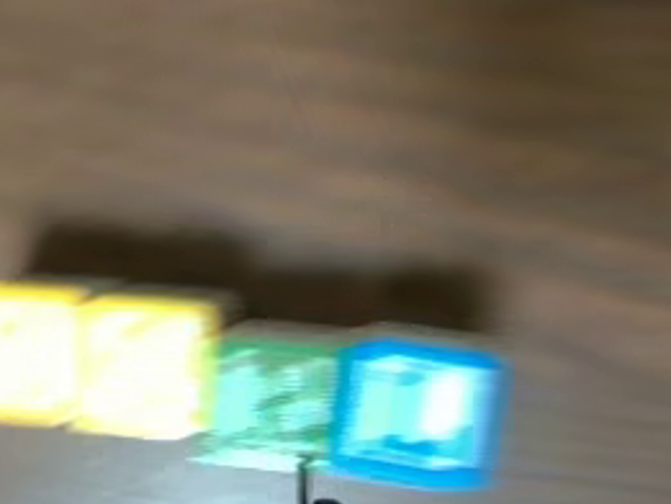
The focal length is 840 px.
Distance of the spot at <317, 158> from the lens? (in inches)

8.3

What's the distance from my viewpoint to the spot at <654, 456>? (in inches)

8.2

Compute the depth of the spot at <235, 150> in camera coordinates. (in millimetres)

212

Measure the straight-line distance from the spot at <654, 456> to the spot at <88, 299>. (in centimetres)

14.1

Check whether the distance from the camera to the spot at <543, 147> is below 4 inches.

No

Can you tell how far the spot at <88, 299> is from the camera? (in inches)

7.5

